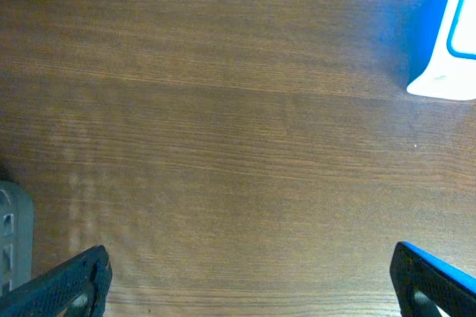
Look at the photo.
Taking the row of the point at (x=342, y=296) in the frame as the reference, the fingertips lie above it.
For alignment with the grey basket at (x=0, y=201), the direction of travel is left.
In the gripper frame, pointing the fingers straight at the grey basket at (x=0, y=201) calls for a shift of 10.1 inches left and 3.7 inches down.
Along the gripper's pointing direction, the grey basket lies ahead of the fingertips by 6.7 inches.
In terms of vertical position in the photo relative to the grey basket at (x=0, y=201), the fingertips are further down.
